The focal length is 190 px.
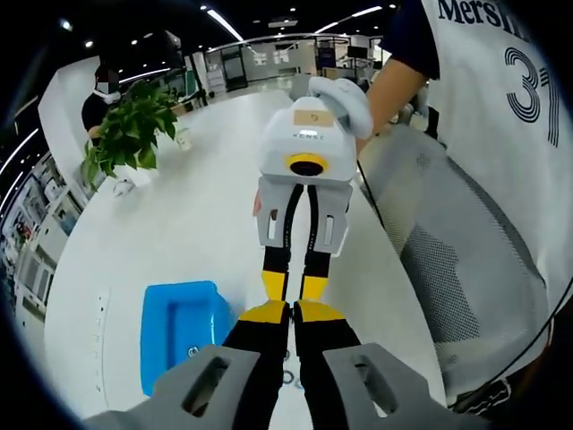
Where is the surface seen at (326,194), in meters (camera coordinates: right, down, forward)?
(0.033, -0.019, 0.168)

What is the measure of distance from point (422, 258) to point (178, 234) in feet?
1.52

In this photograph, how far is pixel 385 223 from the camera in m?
0.33

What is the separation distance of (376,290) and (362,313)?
4.0cm

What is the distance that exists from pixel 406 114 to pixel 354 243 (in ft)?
7.06

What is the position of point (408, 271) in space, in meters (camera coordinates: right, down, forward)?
(0.207, 0.097, 0.270)

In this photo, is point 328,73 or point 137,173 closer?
point 137,173

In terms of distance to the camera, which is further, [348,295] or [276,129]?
[348,295]

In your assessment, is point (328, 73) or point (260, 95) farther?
point (328, 73)

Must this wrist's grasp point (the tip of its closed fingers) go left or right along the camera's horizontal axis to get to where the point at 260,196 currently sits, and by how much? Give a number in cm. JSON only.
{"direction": "left", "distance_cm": 3.0}

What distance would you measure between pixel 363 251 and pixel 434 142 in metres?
0.22

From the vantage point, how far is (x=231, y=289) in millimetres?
256

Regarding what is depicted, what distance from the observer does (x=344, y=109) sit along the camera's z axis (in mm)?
115

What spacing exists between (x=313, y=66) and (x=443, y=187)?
6518mm

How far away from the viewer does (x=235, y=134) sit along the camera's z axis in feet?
2.24

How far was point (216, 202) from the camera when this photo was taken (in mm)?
399

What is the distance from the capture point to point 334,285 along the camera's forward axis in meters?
0.25

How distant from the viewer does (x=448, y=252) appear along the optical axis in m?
0.21

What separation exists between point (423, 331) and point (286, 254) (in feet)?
0.73

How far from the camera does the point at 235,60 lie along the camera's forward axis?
4459mm

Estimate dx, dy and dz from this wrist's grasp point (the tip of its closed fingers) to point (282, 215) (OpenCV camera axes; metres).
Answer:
(-0.010, -0.059, 0.055)

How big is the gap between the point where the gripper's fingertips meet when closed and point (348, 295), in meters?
0.15

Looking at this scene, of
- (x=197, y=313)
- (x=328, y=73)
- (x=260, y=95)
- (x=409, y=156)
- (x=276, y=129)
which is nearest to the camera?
(x=276, y=129)

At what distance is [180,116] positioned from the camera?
4.415ft

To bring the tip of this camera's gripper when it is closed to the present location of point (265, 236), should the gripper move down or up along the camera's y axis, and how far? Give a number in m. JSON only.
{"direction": "up", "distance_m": 0.040}

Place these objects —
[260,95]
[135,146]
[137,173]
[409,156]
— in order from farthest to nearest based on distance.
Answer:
[260,95], [137,173], [135,146], [409,156]

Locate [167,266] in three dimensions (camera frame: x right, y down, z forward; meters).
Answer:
(-0.226, 0.095, 0.290)
